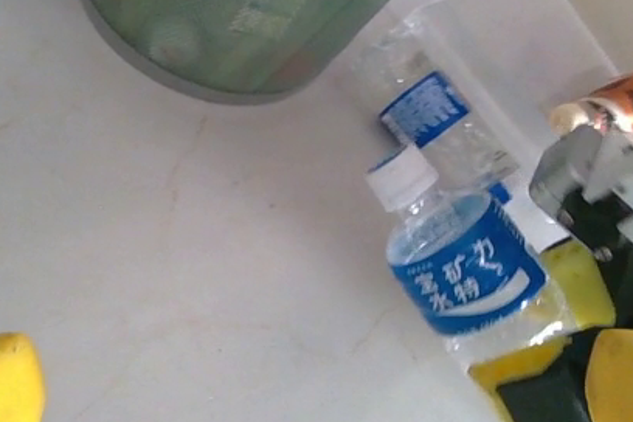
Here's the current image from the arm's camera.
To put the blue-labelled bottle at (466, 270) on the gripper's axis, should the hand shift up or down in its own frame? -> Down
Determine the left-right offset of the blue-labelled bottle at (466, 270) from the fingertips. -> Right by 0.071 m
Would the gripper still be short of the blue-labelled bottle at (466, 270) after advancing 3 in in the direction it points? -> Yes
